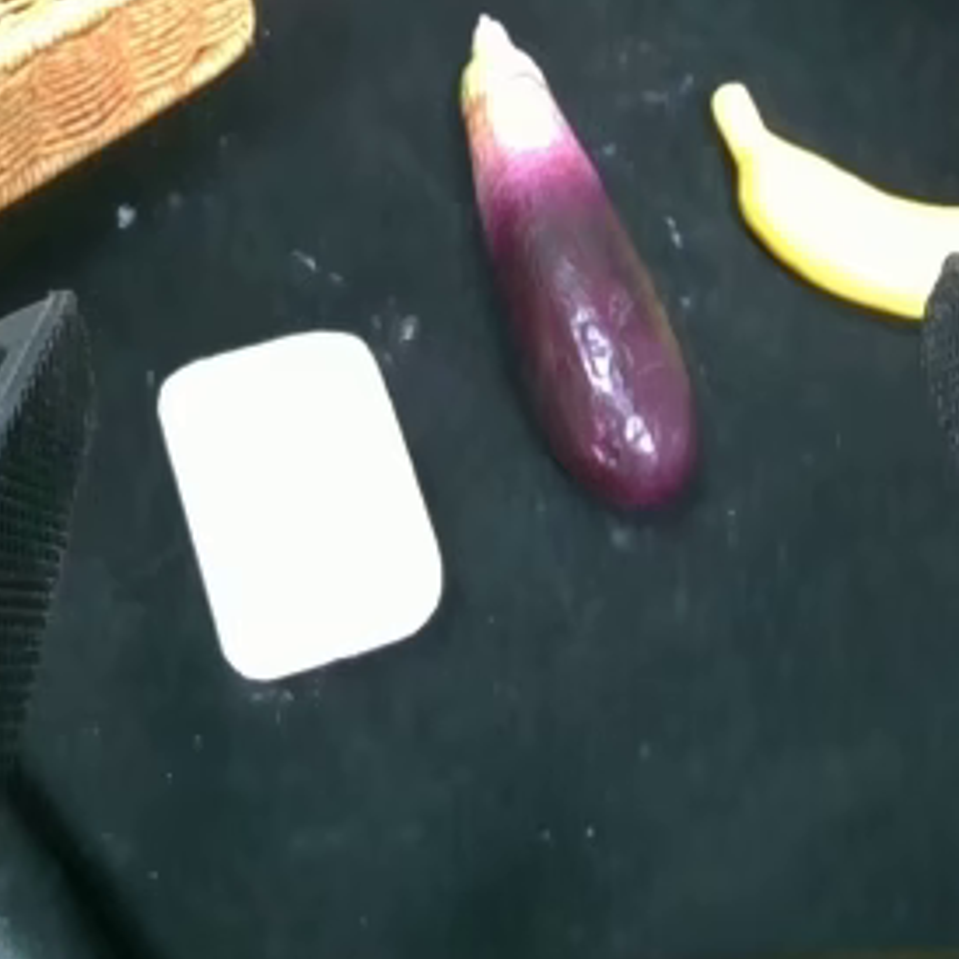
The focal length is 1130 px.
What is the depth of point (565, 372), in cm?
31.6
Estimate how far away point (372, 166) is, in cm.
36.2
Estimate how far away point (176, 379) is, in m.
0.302
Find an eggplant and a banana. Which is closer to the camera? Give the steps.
Eggplant: at (596, 344), depth: about 31.5 cm
Banana: at (869, 239), depth: about 36.3 cm
Depths: 31.5 < 36.3
Closer: eggplant
